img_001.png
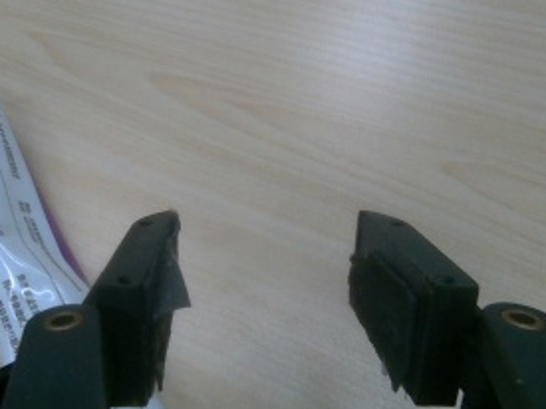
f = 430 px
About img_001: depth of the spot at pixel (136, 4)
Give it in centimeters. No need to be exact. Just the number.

25

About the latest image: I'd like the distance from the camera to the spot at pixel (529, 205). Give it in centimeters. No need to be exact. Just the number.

18

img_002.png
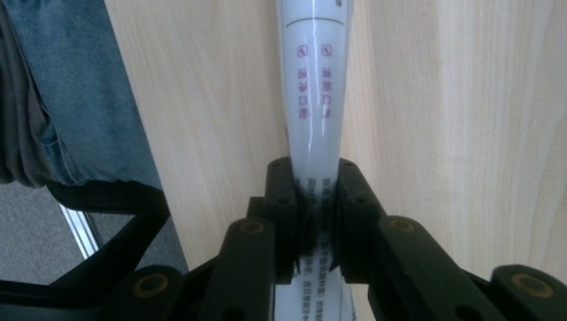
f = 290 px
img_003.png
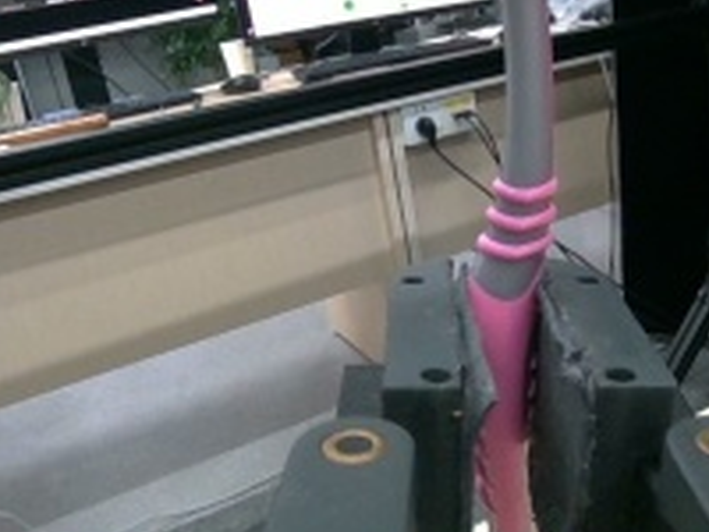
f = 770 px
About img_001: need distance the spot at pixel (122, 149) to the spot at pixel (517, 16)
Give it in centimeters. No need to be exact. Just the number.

22

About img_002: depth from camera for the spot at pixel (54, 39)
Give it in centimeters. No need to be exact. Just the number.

24

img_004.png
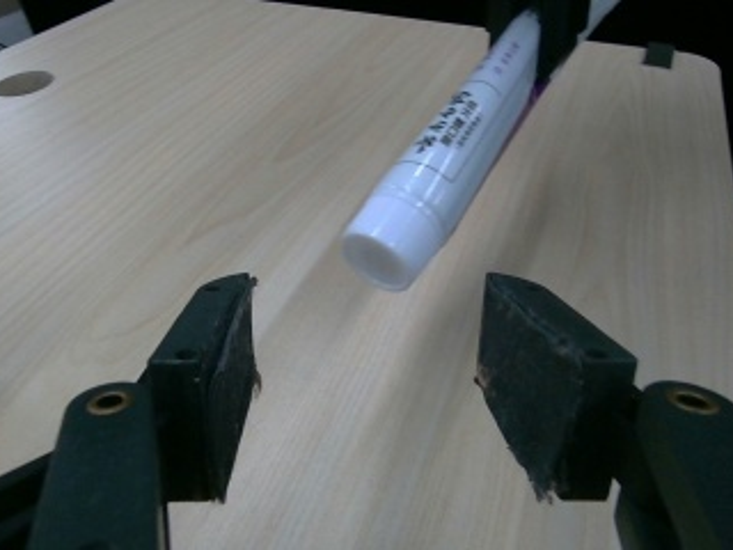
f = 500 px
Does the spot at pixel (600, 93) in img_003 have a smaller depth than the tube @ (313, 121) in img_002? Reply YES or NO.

NO

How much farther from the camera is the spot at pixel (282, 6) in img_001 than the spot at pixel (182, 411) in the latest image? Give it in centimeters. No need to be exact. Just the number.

18

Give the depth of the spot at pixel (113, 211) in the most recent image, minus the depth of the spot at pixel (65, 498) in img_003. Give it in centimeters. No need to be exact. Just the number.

-139

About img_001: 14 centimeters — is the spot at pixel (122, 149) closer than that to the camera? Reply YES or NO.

NO

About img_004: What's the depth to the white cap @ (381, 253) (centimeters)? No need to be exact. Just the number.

14

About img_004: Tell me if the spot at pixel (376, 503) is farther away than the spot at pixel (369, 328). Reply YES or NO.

NO

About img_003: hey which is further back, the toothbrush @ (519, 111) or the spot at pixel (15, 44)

spot at pixel (15, 44)

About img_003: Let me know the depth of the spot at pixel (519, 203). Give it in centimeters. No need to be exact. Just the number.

9

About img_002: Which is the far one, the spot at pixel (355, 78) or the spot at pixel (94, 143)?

spot at pixel (94, 143)

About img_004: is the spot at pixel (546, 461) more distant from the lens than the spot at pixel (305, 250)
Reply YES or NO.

NO

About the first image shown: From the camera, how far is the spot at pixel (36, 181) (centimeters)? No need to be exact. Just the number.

18

